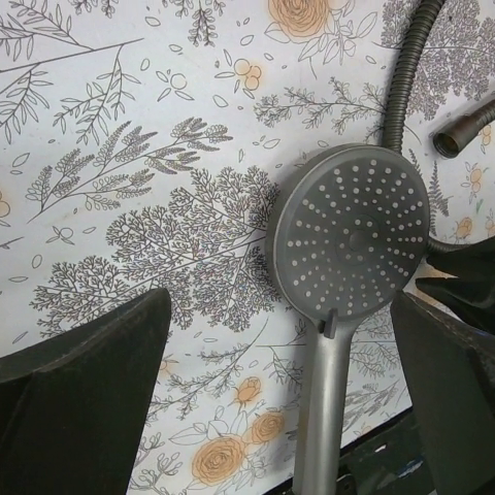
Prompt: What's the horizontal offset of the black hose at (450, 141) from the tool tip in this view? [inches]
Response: Right by 4.7 in

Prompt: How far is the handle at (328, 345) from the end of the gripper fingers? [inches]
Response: 5.3 in

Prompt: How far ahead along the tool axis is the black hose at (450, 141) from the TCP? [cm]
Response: 16.6 cm

